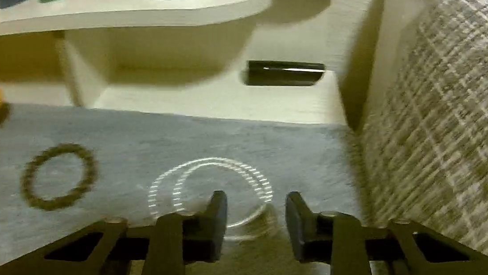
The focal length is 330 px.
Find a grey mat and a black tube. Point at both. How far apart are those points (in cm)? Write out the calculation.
Grey mat: at (150, 133), depth ~ 25.6 cm
Black tube: at (284, 73), depth ~ 32.6 cm
Offset across the image ~ 12.7 cm
Depth offset = 32.6 - 25.6 = 7.0 cm
Total distance = sqrt(offset across the image**2 + depth offset**2) = sqrt(12.7**2 + 7.0**2) = 14.5 cm
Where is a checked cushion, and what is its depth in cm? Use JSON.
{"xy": [478, 115], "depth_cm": 12.8}
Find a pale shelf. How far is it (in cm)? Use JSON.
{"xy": [114, 12], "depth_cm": 21.9}
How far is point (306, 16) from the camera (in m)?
0.31
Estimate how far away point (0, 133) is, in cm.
24.5
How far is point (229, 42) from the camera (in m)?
0.33
